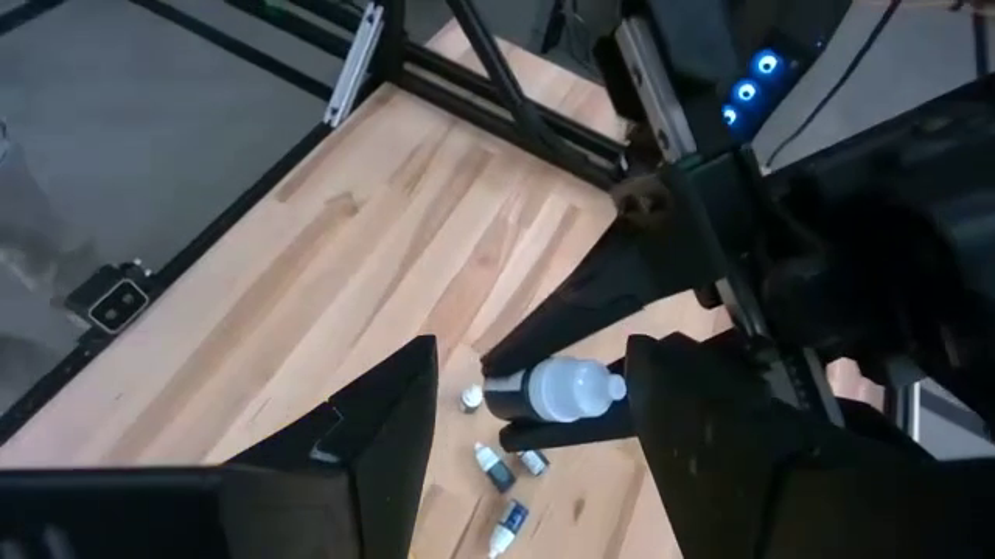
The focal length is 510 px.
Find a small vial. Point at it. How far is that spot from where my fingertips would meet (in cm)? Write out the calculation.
Where the fingertips would meet: pixel (543, 362), depth ≈ 10.9 cm
Small vial: pixel (495, 468), depth ≈ 44.8 cm
Forward = object depth − fingertip depth = 44.8 − 10.9 = 33.9 cm
Right of the fingertips ≈ -1.0 cm
Down from the fingertips ≈ 15.2 cm
Total distance = √(forward² + right² + down²) = √(33.9² + (-1.0)² + 15.2²) = 37.2 cm
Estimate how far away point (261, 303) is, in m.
0.502
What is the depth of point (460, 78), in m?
0.690
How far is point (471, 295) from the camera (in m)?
0.549
